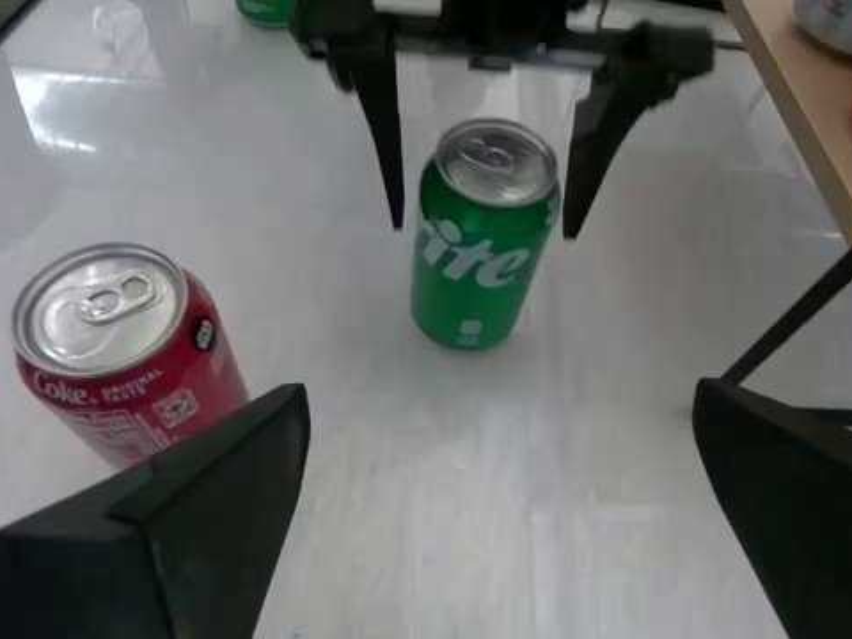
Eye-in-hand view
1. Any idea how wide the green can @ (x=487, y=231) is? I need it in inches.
2.4 inches.
